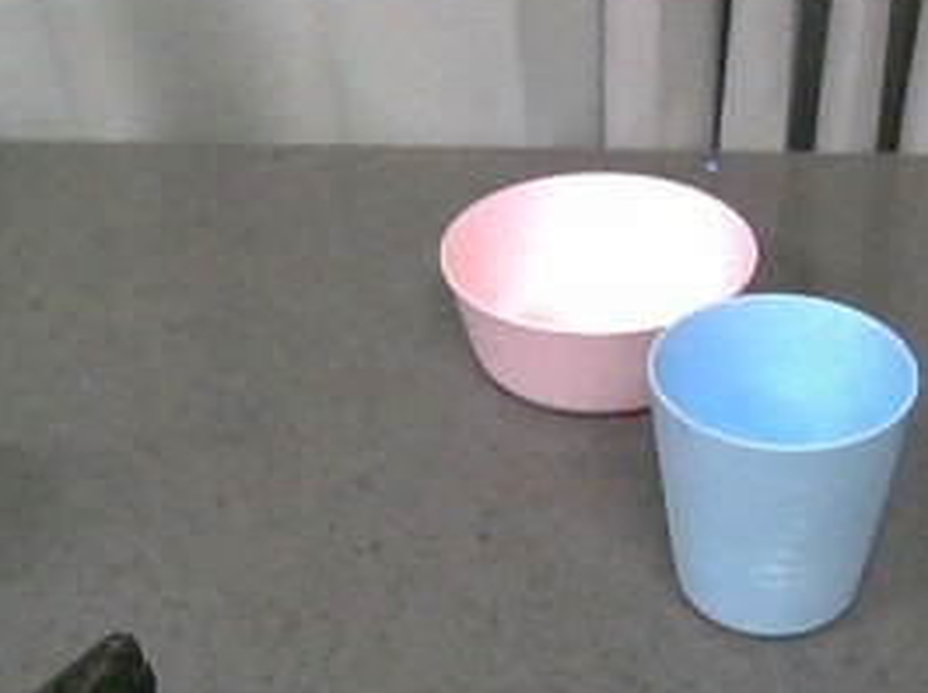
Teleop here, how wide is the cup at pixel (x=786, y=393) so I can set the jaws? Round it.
0.07 m
